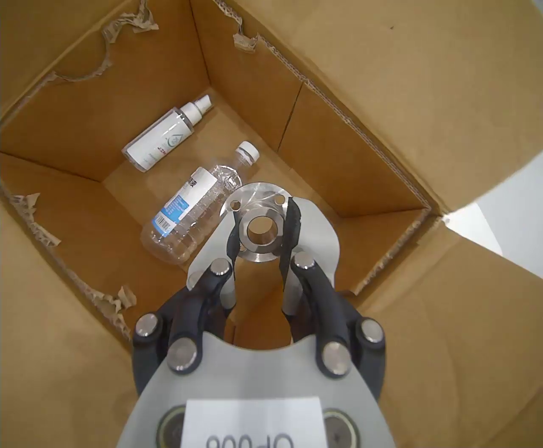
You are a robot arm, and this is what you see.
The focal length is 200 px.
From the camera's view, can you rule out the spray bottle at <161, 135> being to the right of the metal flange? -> yes
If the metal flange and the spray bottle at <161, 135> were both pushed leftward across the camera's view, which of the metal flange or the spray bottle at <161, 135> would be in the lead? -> the spray bottle
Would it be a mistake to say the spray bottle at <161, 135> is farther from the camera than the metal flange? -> no
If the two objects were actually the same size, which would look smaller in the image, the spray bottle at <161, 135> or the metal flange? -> the spray bottle
